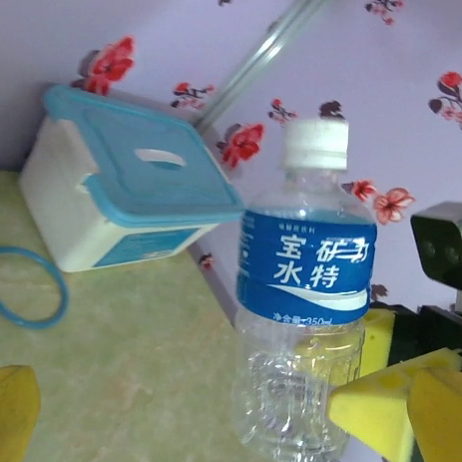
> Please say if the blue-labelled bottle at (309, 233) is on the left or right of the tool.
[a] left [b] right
b
